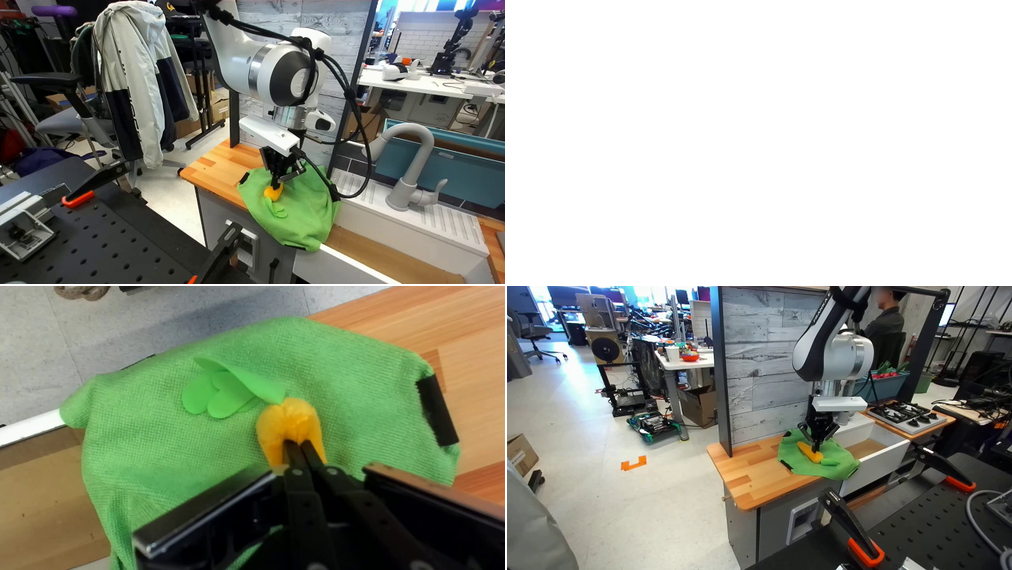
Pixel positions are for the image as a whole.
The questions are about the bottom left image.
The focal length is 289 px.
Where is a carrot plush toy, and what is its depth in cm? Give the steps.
Position in the image: (290, 422)
Endpoints: (257, 439), (320, 428)
Size in pixels = √((320 - 257)² + (439 - 428)²) = 64 px
Physical size ≈ 3.9 cm
Depth = focal length · physical size / size in pixels = 289 · 3.9 / 64 = 17.6 cm
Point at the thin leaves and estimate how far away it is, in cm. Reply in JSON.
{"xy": [229, 398], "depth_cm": 19.2}
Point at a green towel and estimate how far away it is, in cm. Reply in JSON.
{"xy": [169, 444], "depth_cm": 19.8}
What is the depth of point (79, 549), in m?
0.312
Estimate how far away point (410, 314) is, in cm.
19.3
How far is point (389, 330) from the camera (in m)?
0.195
